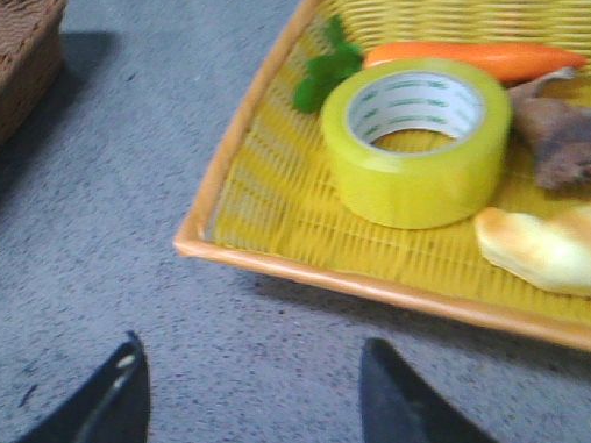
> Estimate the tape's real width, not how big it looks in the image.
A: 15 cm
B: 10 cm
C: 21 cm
B: 10 cm
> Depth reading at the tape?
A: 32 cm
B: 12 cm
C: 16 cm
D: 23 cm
A: 32 cm
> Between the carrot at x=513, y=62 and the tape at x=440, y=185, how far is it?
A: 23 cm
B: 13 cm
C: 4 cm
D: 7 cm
B: 13 cm
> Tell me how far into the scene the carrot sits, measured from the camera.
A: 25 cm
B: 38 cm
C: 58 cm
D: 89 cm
B: 38 cm
